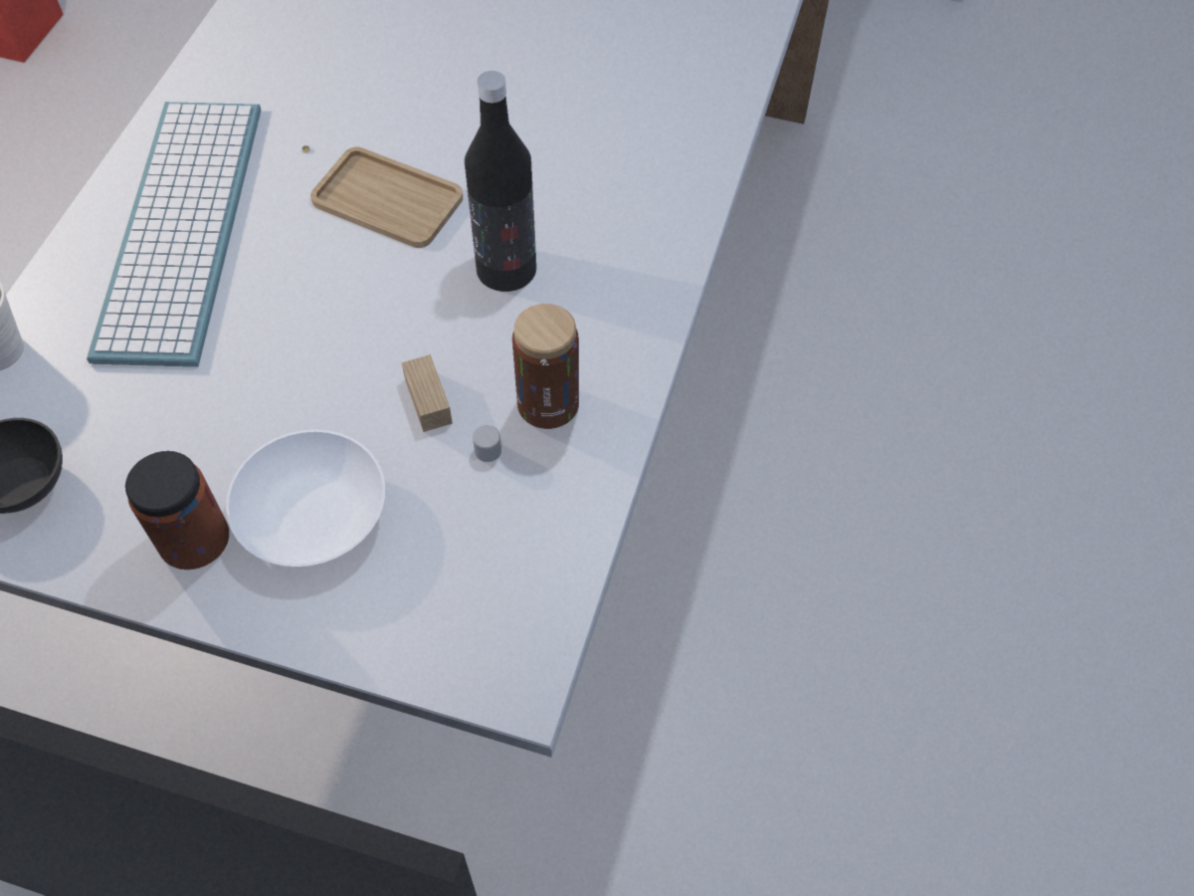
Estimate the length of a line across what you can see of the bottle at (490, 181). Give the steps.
Actual span ≈ 7.3 cm
Edge pixels: (467, 184), (531, 178)
Span in pixels = sqrt((531 - 467)^2 + (184 - 178)^2) = 64 px
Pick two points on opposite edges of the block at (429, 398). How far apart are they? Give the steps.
Actual span ≈ 8.6 cm
Edge pixels: (415, 359), (439, 426)
Span in pixels = sqrt((439 - 415)^2 + (426 - 359)^2) = 71 px
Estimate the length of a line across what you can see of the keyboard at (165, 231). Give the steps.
Actual span ≈ 13.3 cm
Edge pixels: (128, 222), (227, 247)
Span in pixels = sqrt((227 - 128)^2 + (247 - 222)^2) = 102 px
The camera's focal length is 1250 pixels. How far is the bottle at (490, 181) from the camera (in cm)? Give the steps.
Depth = focal length * actual span / span in pixels = 1250 * 7.3 / 64 = 142.6 cm
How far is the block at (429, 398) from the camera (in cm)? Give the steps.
Depth = focal length * actual span / span in pixels = 1250 * 8.6 / 71 = 151.4 cm
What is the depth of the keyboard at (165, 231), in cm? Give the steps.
Depth = focal length * actual span / span in pixels = 1250 * 13.3 / 102 = 163.0 cm
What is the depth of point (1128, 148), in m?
2.554
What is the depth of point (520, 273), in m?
1.523
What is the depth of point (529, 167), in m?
1.402
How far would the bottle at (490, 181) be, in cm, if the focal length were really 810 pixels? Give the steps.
Depth = focal length * actual span / span in pixels = 810 * 7.3 / 64 = 92.4 cm
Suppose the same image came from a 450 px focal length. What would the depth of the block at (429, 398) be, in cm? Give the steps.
Depth = focal length * actual span / span in pixels = 450 * 8.6 / 71 = 54.5 cm
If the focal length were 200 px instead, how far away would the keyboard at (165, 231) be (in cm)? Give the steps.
Depth = focal length * actual span / span in pixels = 200 * 13.3 / 102 = 26.1 cm
